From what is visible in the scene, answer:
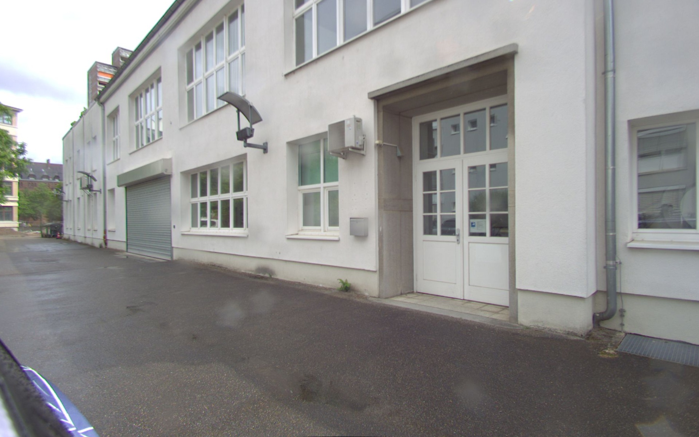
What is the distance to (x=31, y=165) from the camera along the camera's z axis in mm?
40778

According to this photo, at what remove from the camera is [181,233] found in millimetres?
12800

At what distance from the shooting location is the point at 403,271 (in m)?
6.55

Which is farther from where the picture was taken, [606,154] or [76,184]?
[76,184]

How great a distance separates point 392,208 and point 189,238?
28.1 ft

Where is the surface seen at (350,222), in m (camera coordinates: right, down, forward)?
(0.11, 0.09, 6.80)

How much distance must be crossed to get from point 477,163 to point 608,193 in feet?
6.26

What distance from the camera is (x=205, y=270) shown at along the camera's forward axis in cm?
1047

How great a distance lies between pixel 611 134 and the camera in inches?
175

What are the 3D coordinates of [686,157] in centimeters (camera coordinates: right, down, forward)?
(664, -113, 703)

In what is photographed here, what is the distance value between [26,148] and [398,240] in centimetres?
5105

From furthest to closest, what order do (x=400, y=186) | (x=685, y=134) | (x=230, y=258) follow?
(x=230, y=258), (x=685, y=134), (x=400, y=186)

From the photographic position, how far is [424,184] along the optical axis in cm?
663

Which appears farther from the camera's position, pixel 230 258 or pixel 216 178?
pixel 216 178

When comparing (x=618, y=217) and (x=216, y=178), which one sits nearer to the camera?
(x=618, y=217)

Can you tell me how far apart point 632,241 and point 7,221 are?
84680 millimetres

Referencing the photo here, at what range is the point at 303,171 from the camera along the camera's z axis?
8.76 metres

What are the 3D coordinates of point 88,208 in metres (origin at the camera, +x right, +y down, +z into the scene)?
(-17.44, -0.57, 24.79)

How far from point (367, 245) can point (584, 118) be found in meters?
3.70

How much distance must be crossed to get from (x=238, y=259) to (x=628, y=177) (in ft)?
28.3

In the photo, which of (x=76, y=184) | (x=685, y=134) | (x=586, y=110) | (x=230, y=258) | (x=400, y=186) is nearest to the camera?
(x=586, y=110)

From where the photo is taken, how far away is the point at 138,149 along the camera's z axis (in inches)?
707

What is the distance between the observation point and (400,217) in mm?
6548
